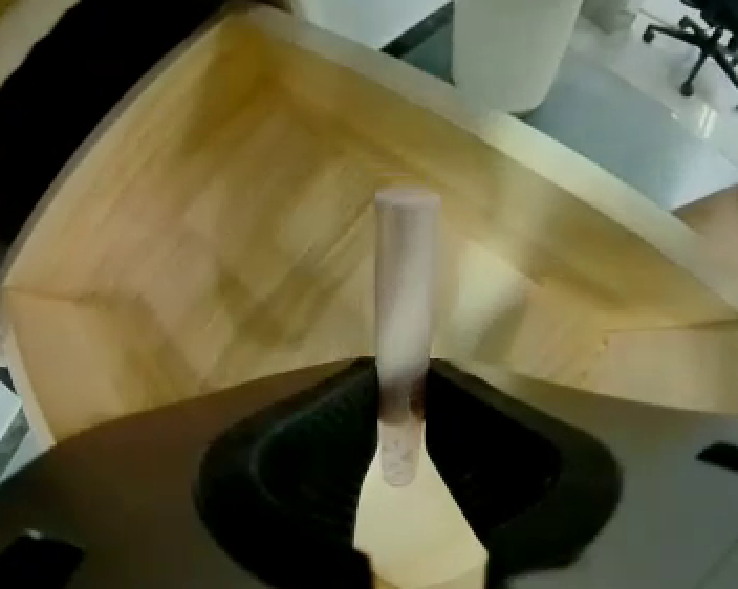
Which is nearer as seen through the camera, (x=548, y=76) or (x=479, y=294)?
(x=479, y=294)

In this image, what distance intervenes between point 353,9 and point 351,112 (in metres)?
0.682

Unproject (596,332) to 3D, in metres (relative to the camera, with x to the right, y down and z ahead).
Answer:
(0.128, 0.028, 0.160)

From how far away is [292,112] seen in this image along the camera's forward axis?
18.4 centimetres

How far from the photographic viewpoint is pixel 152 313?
20.9 cm

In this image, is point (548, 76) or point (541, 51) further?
point (548, 76)

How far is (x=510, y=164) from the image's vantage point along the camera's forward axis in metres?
0.093

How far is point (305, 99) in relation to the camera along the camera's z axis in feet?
0.517

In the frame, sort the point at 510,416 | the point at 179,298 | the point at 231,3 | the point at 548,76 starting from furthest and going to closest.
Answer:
the point at 548,76
the point at 179,298
the point at 231,3
the point at 510,416

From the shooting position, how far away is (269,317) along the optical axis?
195mm

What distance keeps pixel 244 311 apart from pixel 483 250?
0.150 meters

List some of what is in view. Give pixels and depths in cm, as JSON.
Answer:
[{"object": "slim pale pink makeup stick", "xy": [407, 300], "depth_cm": 8.7}, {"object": "open wooden drawer", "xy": [206, 237], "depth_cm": 20.3}]

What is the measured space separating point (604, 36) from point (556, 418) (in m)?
1.672

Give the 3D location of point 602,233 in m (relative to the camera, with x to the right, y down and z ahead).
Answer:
(0.080, -0.017, 0.091)

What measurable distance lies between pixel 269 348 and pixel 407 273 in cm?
13.7

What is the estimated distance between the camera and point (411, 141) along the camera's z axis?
0.124 metres

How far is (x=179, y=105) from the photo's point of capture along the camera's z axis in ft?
0.445

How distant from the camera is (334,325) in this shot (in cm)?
18.8
